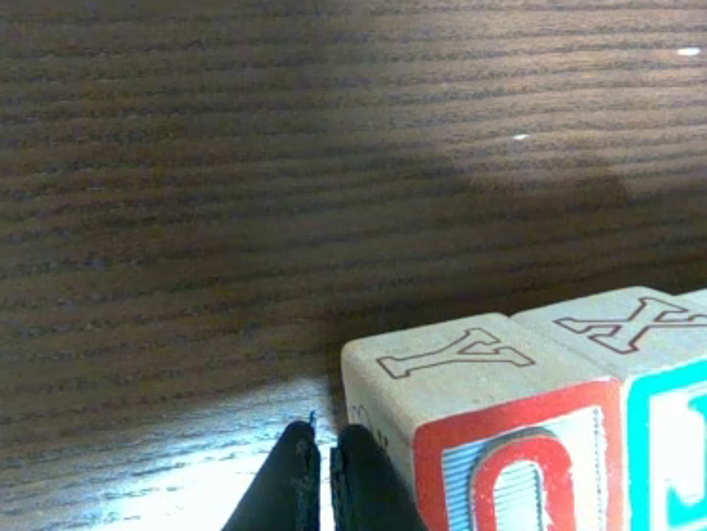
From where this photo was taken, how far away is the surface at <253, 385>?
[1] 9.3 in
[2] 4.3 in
[2] 4.3 in
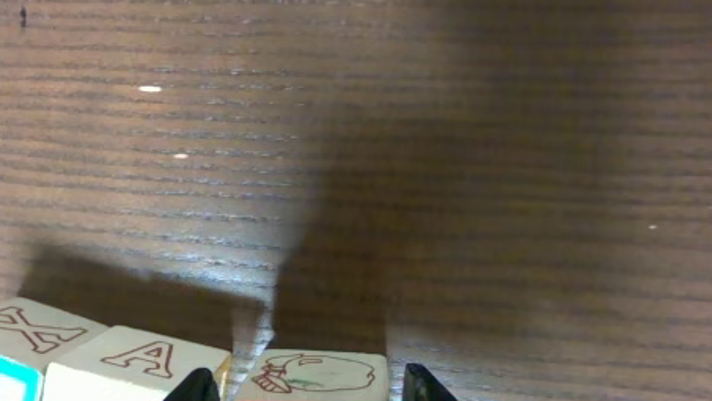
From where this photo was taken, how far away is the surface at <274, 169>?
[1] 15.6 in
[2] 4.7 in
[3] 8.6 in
[2] 4.7 in
